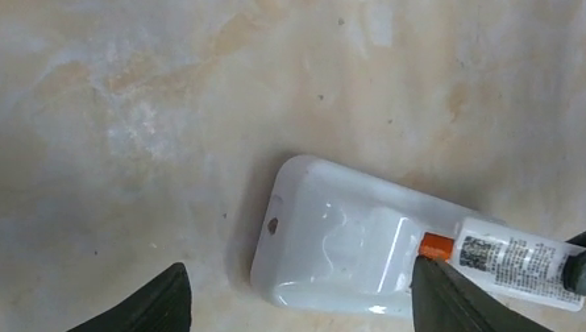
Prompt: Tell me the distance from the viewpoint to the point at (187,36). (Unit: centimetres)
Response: Approximately 16.0 cm.

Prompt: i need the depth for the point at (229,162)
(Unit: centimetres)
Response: Its depth is about 17.4 cm.

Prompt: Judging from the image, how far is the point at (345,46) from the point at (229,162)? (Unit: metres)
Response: About 0.059 m.

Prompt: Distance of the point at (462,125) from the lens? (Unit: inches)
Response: It's roughly 9.6 in from the lens.

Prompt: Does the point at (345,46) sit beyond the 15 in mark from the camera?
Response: no

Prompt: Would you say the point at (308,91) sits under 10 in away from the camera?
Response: yes

